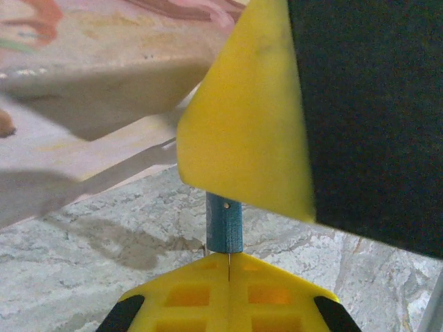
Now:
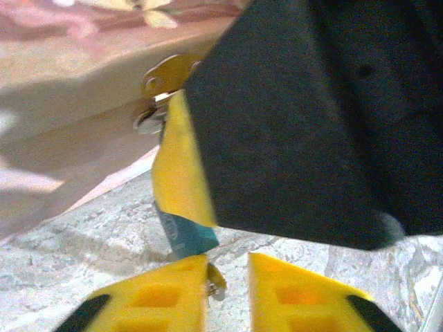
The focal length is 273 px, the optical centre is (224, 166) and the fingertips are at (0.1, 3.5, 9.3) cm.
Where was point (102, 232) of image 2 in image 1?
[138, 216]
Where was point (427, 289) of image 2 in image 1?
[417, 310]
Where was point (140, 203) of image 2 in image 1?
[177, 192]
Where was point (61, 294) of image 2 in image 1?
[95, 274]
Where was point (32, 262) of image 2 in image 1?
[68, 237]
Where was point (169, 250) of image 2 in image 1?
[202, 242]
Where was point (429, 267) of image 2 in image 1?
[420, 290]
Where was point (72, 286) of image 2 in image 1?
[106, 267]
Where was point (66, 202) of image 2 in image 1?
[106, 180]
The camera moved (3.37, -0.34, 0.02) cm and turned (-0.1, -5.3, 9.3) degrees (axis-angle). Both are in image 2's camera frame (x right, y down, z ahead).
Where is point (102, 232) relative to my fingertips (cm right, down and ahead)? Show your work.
Match in image 1: (138, 216)
Lens distortion: small
Without the rotation = (138, 216) rotated by (0.1, 5.3, -9.3) degrees = (174, 225)
Parallax in x = 174 - 102 = 72 px
Pixels from centre = 174 - 224 = -50 px
Depth = (focal length * move right - pixels from centre * move ahead) / parallax = (273 * 3.37 - (-50) * 0.02) / 72 = (920.01 - (-1)) / 72 = 921.01 / 72 = 12.8 cm
Right of the camera = (x - centre x) * depth / focal length = (102 - 224) * 12.8 / 273 = -5.7 cm
Down from the camera = (y - centre y) * depth / focal length = (232 - 166) * 12.8 / 273 = 3.1 cm
Offset = (right, down, depth) - fingertips = (-5.7, 3.1, 12.8) - (0.1, 3.5, 9.3) = (-5.8, -0.4, 3.5) cm
Would the fingertips close on that exact spot? no
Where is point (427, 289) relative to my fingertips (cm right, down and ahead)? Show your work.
Match in image 1: (417, 310)
Lens distortion: small
Without the rotation = (417, 310) rotated by (0.1, 5.3, -9.3) degrees = (481, 283)
Parallax in x = 481 - 427 = 54 px
Pixels from centre = 481 - 224 = 257 px
Depth = (focal length * move right - pixels from centre * move ahead) / parallax = (273 * 3.37 - 257 * 0.02) / 54 = (920.01 - 5.14) / 54 = 914.87 / 54 = 16.9 cm
Right of the camera: about 12.7 cm
Down from the camera: about 7.7 cm
Offset = (right, down, depth) - fingertips = (12.7, 7.7, 16.9) - (0.1, 3.5, 9.3) = (12.6, 4.2, 7.6) cm
Would the fingertips close on that exact spot? no
